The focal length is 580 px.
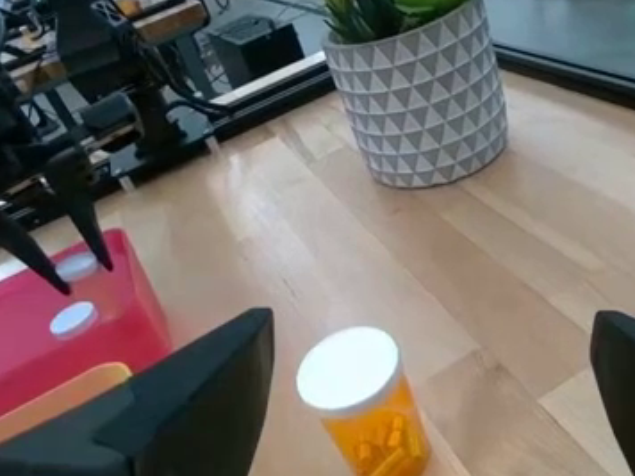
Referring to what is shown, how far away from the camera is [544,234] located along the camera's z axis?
0.37 meters

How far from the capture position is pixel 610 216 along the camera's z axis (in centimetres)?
35.8

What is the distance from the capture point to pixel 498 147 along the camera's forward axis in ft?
1.54

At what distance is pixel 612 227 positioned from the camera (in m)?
0.35

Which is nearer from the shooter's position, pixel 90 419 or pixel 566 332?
pixel 90 419

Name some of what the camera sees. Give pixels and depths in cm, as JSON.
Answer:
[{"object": "orange bottle", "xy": [359, 398], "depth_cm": 22.6}]

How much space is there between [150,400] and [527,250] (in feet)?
1.09

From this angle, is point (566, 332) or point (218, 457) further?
point (566, 332)

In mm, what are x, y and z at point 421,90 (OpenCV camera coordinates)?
(79, -111, 426)

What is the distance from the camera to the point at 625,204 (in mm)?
362

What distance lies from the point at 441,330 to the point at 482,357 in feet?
0.11

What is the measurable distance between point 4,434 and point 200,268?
21.5cm

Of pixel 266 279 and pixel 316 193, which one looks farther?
pixel 316 193

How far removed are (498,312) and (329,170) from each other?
280 mm

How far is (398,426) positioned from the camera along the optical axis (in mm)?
243

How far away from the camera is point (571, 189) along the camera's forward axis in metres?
0.40

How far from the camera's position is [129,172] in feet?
2.34

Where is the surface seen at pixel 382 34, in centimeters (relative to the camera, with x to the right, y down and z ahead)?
(4.9, -15.2, 42.5)
